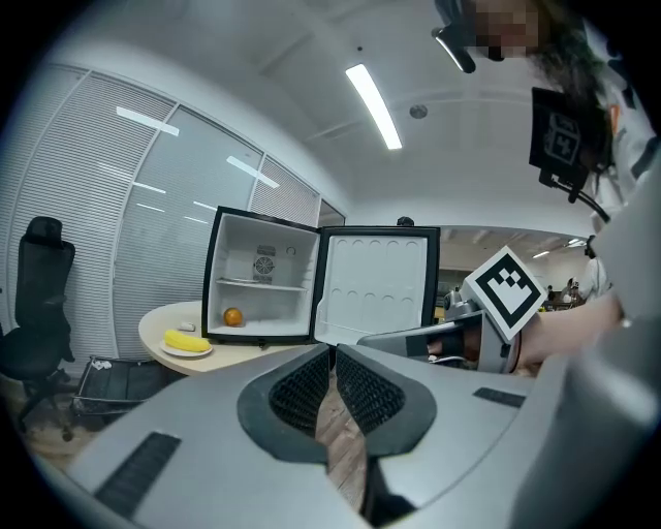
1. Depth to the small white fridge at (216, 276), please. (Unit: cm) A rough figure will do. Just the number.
48
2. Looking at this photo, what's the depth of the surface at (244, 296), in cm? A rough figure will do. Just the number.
66
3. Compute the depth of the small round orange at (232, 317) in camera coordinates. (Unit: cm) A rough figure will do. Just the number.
50
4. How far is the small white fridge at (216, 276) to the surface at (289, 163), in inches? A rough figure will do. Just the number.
79
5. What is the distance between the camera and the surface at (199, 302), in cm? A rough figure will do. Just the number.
88
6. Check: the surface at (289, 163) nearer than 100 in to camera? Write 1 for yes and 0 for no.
1
